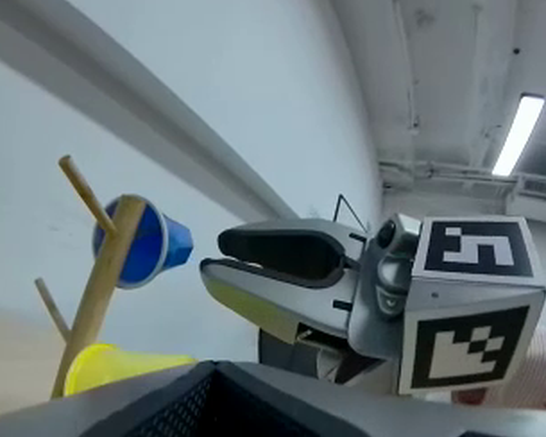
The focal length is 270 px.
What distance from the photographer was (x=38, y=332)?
0.470m

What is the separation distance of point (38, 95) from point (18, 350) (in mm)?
614

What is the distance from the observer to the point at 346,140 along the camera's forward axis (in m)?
2.238

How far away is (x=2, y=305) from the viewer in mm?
456

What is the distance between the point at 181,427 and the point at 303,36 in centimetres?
173.7

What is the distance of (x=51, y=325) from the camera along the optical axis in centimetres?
54.3

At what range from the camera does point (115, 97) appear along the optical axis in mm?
680

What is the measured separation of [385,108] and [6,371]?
10.812ft

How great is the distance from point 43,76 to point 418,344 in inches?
33.56

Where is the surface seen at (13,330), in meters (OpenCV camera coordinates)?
(-0.574, 0.262, 0.410)

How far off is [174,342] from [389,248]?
3.635 ft

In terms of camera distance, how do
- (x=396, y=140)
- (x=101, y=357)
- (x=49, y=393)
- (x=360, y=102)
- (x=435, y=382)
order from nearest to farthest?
(x=435, y=382), (x=101, y=357), (x=49, y=393), (x=360, y=102), (x=396, y=140)

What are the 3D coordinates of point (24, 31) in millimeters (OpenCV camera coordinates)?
(-591, -486, 413)

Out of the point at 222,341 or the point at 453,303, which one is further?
the point at 222,341

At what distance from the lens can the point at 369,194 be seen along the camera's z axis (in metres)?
3.328

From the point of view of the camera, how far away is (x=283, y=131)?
1.290m

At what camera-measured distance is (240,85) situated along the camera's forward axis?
0.962 m

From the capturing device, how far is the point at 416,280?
0.394 feet

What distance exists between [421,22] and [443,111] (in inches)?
43.71

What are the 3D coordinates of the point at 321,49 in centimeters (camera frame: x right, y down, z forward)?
(35.2, -110.1, 163.9)

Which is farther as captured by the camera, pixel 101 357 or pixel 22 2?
pixel 22 2

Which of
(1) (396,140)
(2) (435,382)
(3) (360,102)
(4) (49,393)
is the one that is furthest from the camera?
(1) (396,140)
